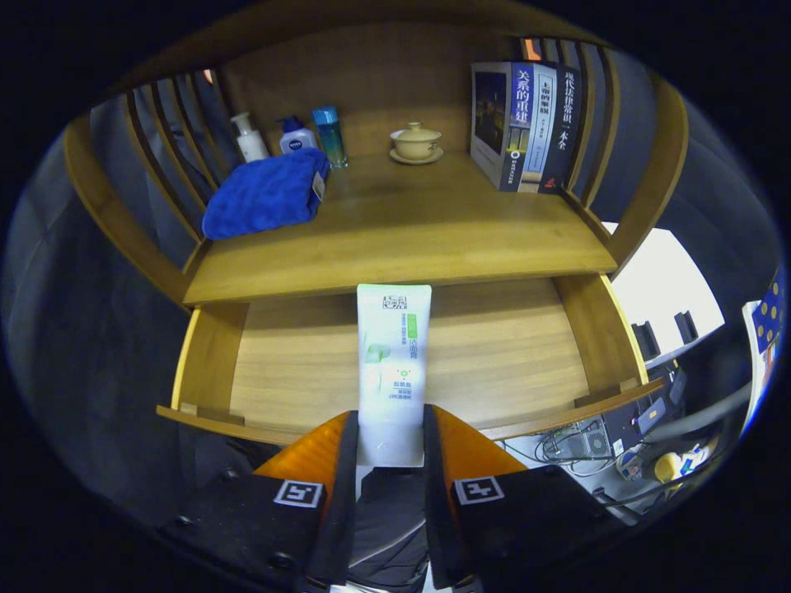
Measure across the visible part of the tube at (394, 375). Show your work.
Physical size ≈ 3.4 cm
Opposite edges: (359, 375), (425, 375)
Size in the image = 425 - 359 = 66 px
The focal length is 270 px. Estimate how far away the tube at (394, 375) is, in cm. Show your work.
Distance from the camera = focal length × physical size / size in the image = 270 × 3.4 / 66 = 13.9 cm
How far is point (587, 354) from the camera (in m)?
0.310
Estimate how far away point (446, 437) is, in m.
0.105
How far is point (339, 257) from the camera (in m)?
0.296
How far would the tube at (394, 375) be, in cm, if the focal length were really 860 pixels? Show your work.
Distance from the camera = focal length × physical size / size in the image = 860 × 3.4 / 66 = 44.3 cm
